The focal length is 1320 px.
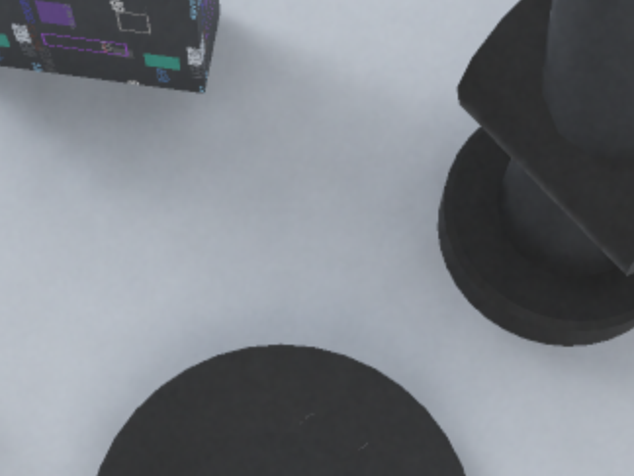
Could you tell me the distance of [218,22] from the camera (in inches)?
30.59

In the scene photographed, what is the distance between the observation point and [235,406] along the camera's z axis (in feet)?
2.241

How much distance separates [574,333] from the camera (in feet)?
2.254

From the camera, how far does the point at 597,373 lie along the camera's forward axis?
0.707 metres

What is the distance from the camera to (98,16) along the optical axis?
695 millimetres
